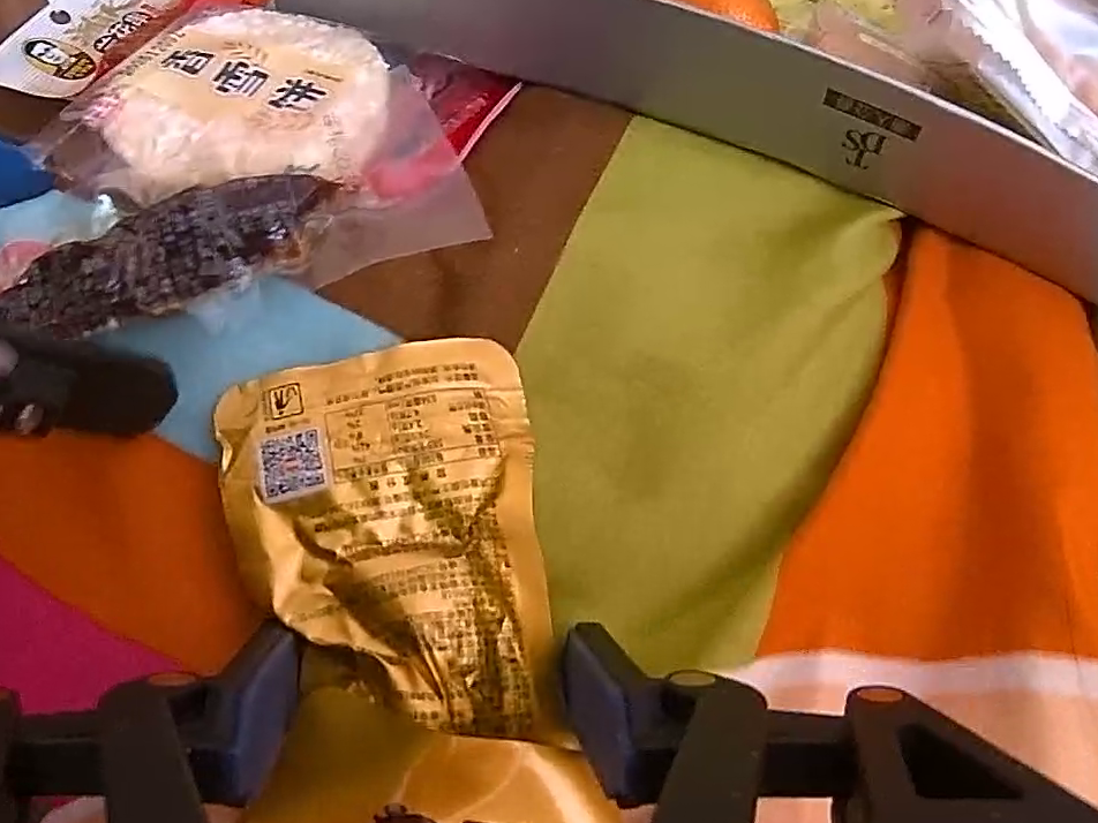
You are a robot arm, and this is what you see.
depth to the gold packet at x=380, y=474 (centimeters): 14.5
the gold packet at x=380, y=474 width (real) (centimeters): 5.1
